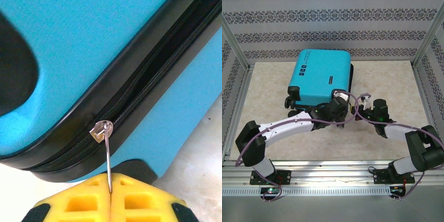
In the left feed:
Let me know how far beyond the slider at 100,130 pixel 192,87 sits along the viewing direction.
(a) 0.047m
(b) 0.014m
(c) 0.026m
(a) 0.047m
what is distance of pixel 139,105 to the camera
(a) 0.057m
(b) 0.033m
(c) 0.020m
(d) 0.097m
(d) 0.097m
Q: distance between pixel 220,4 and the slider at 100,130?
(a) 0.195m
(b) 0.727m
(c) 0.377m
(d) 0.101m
(d) 0.101m
